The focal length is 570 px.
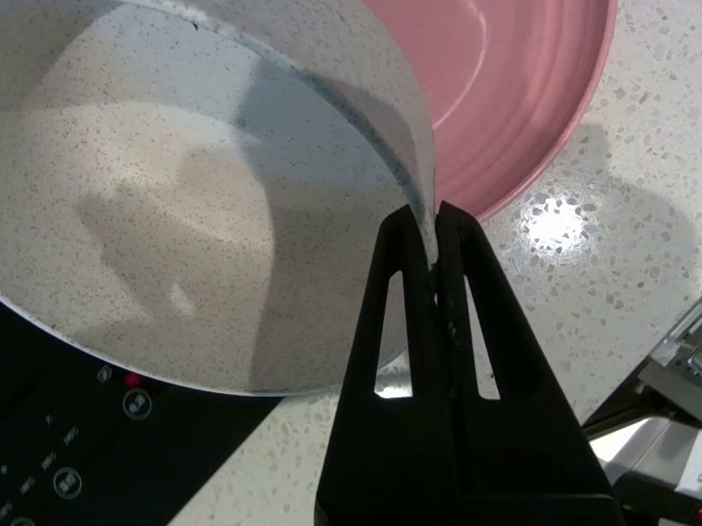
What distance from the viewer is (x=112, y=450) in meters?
0.243

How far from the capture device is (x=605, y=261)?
218mm

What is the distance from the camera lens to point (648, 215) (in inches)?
8.45

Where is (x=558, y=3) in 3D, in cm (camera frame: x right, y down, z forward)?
(7.4, -9.4, 19.9)

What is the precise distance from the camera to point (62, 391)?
0.243 metres

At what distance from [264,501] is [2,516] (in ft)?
0.366

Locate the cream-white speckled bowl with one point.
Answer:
(121, 195)

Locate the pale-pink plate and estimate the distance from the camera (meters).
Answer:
[512, 65], 0.209 meters

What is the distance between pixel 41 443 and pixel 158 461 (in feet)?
0.166

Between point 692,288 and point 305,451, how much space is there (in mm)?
170

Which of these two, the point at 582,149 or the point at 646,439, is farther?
the point at 646,439

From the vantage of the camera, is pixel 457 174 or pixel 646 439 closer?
pixel 457 174

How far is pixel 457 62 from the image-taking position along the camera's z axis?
216 millimetres

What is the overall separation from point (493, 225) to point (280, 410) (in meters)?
0.117

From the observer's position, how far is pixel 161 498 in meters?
0.243

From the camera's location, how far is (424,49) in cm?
21.7

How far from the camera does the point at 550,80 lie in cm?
20.1

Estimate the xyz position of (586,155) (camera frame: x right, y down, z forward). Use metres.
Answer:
(0.091, -0.042, 0.215)
